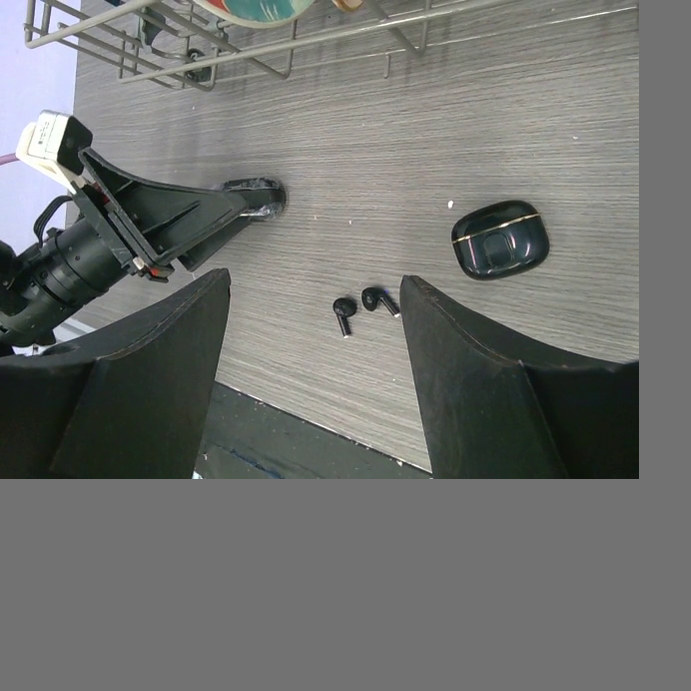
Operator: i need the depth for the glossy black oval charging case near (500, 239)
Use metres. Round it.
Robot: The image puts the glossy black oval charging case near (500, 239) at a depth of 0.23 metres.
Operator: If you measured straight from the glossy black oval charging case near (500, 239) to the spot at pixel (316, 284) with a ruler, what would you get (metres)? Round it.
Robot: The real-world distance between the glossy black oval charging case near (500, 239) and the spot at pixel (316, 284) is approximately 0.15 metres.
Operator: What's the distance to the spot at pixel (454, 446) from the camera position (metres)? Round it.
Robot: The distance from the camera to the spot at pixel (454, 446) is 0.09 metres.
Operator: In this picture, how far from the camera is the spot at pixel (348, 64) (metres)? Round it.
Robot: The distance between the lens and the spot at pixel (348, 64) is 0.32 metres.
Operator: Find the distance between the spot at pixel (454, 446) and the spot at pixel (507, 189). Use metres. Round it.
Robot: Straight-line distance, the spot at pixel (454, 446) to the spot at pixel (507, 189): 0.20 metres.
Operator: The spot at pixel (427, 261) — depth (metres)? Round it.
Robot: Seen from the camera, the spot at pixel (427, 261) lies at a depth of 0.28 metres.
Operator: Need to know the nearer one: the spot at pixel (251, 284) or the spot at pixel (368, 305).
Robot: Looking at the spot at pixel (251, 284) and the spot at pixel (368, 305), the camera sits closer to the spot at pixel (368, 305).
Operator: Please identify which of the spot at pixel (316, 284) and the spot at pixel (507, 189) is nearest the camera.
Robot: Out of the spot at pixel (316, 284) and the spot at pixel (507, 189), closest to the camera is the spot at pixel (507, 189).
